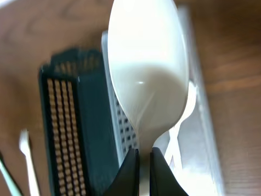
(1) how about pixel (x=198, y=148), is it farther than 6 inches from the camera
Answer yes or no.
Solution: Yes.
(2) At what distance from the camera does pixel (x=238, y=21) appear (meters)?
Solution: Around 0.27 meters.
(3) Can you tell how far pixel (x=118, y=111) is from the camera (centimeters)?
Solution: Looks like 26 centimeters.
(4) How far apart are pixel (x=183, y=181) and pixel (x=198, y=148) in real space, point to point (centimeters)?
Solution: Close to 6 centimeters.
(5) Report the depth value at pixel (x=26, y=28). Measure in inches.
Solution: Maybe 18 inches.
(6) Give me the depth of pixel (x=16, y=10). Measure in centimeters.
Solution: That's 48 centimeters.
